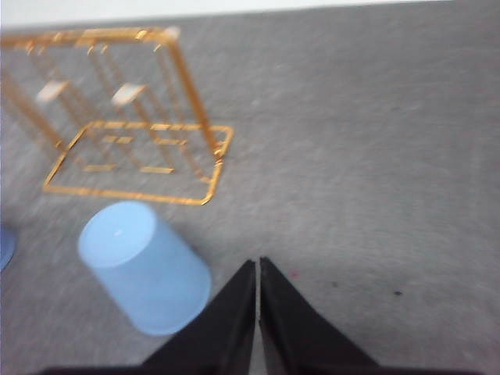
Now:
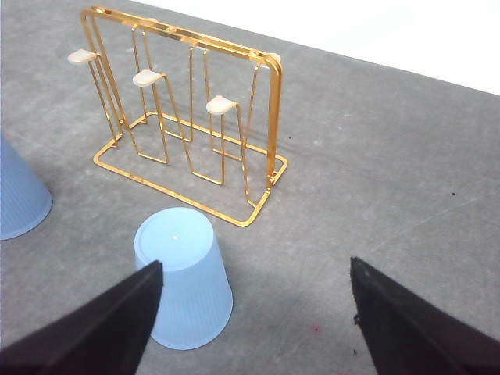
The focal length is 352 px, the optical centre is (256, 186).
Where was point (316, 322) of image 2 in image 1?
[291, 267]
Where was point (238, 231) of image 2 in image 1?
[200, 210]
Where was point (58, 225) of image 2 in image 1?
[26, 260]
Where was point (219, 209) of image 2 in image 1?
[178, 195]
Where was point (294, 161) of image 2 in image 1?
[237, 127]
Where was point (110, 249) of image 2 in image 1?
[82, 266]
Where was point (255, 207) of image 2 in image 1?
[210, 182]
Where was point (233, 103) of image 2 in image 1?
[140, 87]
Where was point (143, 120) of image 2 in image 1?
[81, 135]
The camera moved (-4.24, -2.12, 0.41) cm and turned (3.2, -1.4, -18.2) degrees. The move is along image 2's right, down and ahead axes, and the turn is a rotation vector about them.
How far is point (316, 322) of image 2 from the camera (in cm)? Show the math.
Same point in image 1: (291, 267)
Lens distortion: small
Without the rotation = (291, 267) rotated by (-3.2, 1.4, 18.2) degrees = (269, 296)
Shift in x = 269 − 316 = -47 px
Pixels from centre = 269 − 256 = 13 px
Depth = (focal length × move right − pixels from centre × move ahead) / shift = (352 × (-4.24) − 13 × 0.41) / (-47) = (-1492.48 − 5.33) / (-47) = -1497.81 / (-47) = 31.9 cm
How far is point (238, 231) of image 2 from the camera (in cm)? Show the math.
Same point in image 1: (200, 210)
Lens distortion: small
Without the rotation = (200, 210) rotated by (-3.2, 1.4, 18.2) degrees = (201, 212)
Shift in x = 201 − 238 = -37 px
Pixels from centre = 201 − 256 = -55 px
Depth = (focal length × move right − pixels from centre × move ahead) / shift = (352 × (-4.24) − (-55) × 0.41) / (-37) = (-1492.48 − (-22.55)) / (-37) = -1469.93 / (-37) = 39.7 cm
